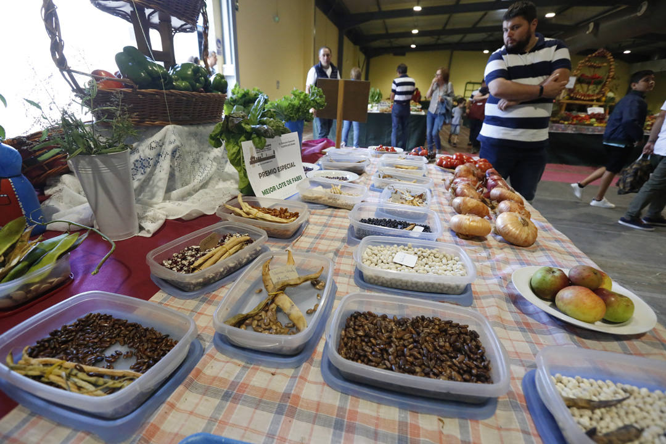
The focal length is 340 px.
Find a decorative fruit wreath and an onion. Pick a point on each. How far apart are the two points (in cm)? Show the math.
Decorative fruit wreath: pixel (593, 76), depth ≈ 344.4 cm
Onion: pixel (470, 207), depth ≈ 80.8 cm
Gap across the image ≈ 270.7 cm
Depth gap = 344.4 − 80.8 = 263.6 cm
Straight-line distance = √(gap across the image² + depth gap²) = √(270.7² + 263.6²) = 377.8 cm
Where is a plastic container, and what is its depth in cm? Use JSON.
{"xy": [414, 380], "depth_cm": 40.1}
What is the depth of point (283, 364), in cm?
44.5
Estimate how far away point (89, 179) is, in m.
0.60
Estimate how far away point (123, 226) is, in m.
0.66
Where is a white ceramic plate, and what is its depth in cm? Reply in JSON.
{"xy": [626, 327], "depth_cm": 49.1}
